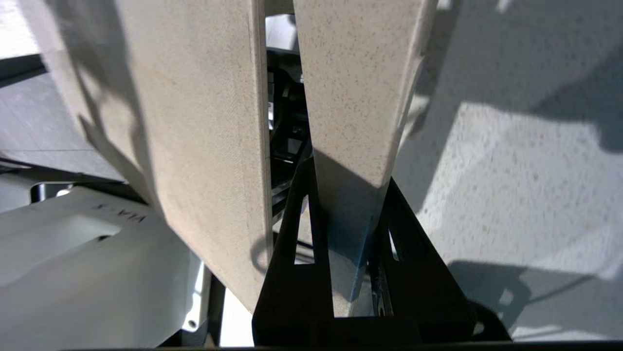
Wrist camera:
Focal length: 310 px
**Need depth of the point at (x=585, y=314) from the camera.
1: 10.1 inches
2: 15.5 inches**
1

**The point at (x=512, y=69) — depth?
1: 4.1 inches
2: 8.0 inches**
2

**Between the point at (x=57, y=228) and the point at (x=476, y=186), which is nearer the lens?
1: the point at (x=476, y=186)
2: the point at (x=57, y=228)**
1

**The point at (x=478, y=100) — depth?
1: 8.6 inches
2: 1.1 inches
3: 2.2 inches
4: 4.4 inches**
1

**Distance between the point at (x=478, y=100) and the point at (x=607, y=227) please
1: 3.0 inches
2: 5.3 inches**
2

